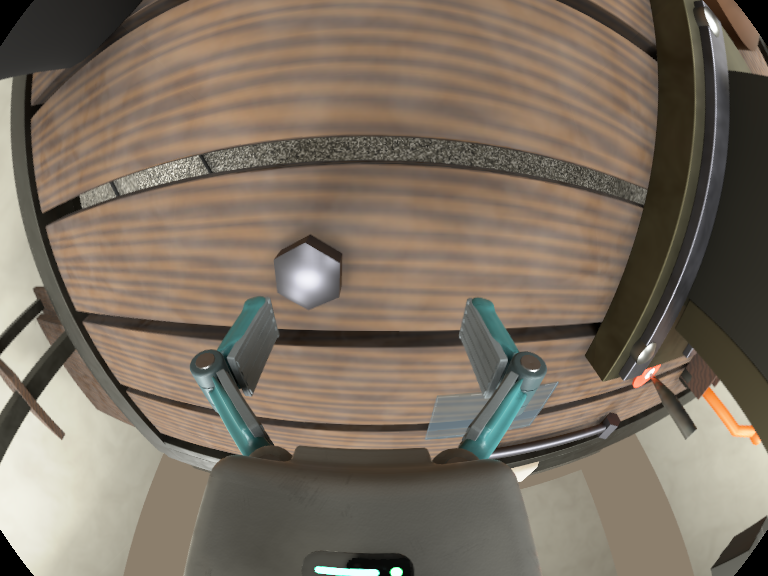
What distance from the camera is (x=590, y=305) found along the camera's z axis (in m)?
0.22

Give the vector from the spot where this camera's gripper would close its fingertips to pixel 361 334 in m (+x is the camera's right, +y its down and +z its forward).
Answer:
(-0.013, 0.028, 0.113)

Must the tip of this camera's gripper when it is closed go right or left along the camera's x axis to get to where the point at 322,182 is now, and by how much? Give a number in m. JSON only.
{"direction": "left", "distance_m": 0.031}

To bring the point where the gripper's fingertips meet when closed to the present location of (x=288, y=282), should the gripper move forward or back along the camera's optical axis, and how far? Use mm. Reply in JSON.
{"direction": "forward", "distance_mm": 38}

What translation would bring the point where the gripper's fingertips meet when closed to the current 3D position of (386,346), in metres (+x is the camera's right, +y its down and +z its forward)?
(0.010, 0.037, 0.100)

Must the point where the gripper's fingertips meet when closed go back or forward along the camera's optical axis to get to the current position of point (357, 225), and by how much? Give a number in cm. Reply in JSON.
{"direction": "forward", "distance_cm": 4.2}

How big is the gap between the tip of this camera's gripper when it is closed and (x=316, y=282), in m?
0.06

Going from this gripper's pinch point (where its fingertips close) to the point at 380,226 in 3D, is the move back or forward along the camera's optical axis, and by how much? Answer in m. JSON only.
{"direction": "forward", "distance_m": 0.043}

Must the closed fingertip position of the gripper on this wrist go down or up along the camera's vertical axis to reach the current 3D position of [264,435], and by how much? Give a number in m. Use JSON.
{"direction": "down", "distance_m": 0.031}

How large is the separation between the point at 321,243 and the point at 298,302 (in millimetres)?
44

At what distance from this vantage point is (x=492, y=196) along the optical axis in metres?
0.17

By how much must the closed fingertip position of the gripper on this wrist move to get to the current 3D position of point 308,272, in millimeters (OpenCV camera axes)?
(-40, -24, 35)

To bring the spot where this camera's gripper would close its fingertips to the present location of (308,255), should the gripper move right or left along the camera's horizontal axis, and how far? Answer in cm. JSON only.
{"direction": "left", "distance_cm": 4.0}

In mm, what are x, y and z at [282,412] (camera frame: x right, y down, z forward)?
(-121, 148, 287)

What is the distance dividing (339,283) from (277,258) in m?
0.04

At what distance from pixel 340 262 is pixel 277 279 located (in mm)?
45

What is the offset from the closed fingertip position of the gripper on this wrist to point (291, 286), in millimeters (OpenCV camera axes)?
(-54, -15, 39)

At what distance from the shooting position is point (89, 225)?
0.16 m

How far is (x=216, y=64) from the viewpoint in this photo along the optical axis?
0.369 feet

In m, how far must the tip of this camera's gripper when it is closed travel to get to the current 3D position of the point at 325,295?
0.05
